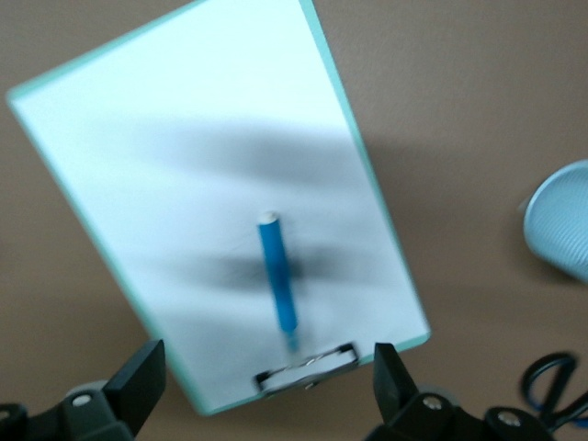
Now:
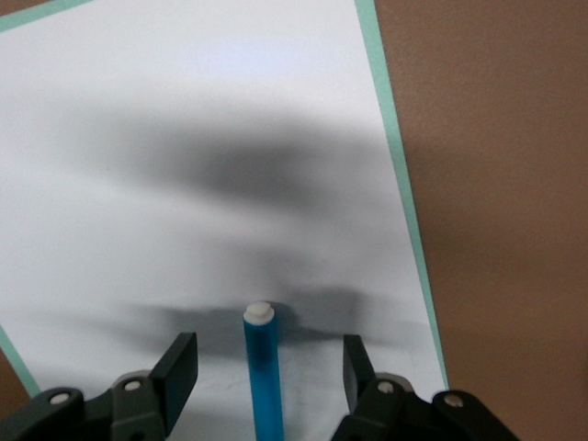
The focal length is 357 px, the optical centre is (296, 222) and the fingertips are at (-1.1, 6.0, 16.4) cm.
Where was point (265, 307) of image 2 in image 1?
[269, 215]
